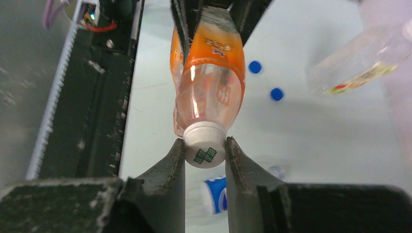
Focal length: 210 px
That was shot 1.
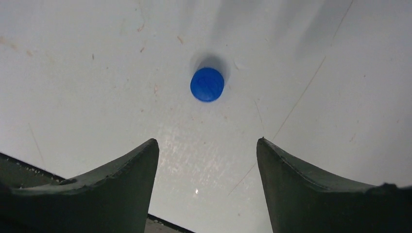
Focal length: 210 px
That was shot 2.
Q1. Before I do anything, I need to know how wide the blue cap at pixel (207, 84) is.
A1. 0.030 m, roughly.

